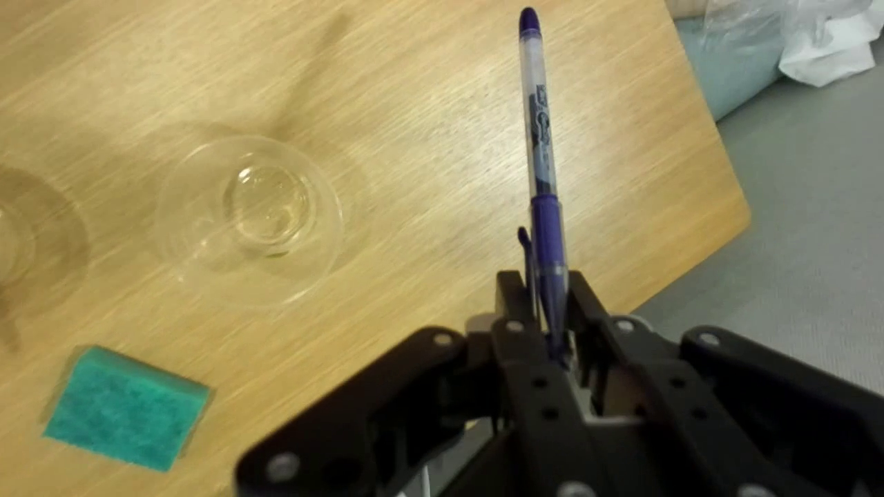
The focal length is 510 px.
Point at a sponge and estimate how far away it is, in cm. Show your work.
Location: (130, 406)
Endpoints: (110, 456), (144, 364)
Apparent size = √((144 − 110)² + (456 − 364)²) = 98 px
Physical size ≈ 6.5 cm
Distance = focal length × physical size / apparent size = 510 × 6.5 / 98 = 33.8 cm
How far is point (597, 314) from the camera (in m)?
0.136
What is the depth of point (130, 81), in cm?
30.7
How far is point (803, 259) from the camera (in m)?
0.518
